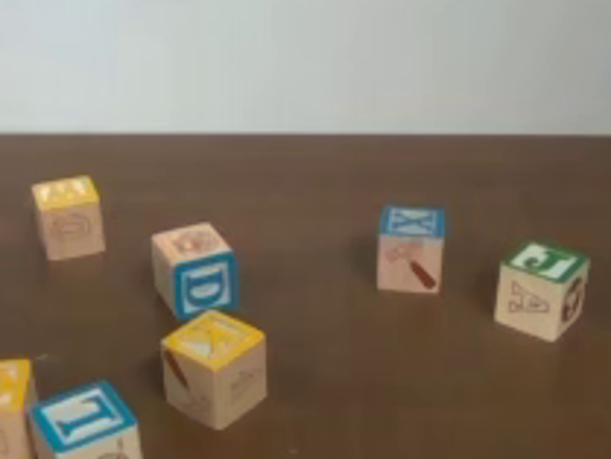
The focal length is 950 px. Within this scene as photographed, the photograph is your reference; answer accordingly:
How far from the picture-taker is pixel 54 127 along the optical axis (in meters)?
0.636

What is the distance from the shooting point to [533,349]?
41.7cm

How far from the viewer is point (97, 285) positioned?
46.7 cm

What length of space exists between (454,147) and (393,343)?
223mm

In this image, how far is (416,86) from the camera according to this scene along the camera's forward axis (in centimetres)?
61.9

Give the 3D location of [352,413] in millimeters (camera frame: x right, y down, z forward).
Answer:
(19, 74, 379)

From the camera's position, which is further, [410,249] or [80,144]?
[80,144]

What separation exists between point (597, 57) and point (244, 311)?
308 millimetres

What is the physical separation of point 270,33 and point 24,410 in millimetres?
332

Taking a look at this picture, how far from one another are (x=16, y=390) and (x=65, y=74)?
320mm

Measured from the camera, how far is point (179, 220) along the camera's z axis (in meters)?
0.526

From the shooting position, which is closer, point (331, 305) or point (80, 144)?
point (331, 305)

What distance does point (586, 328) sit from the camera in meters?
0.431

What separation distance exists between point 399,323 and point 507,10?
25.2 centimetres

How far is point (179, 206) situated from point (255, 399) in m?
0.186

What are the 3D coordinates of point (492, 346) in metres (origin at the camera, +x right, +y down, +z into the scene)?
(0.083, 0.052, 0.420)

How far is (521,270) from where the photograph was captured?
0.419 metres

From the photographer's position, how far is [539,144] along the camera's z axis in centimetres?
61.6

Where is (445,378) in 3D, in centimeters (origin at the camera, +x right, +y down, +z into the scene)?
(5.9, 6.3, 39.8)

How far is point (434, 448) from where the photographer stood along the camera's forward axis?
0.361 meters
